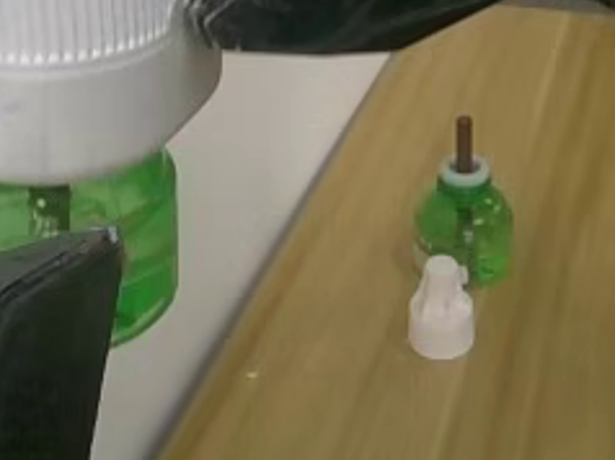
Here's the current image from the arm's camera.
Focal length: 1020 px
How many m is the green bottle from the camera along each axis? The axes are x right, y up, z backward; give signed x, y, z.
(-0.040, -0.013, -0.166)
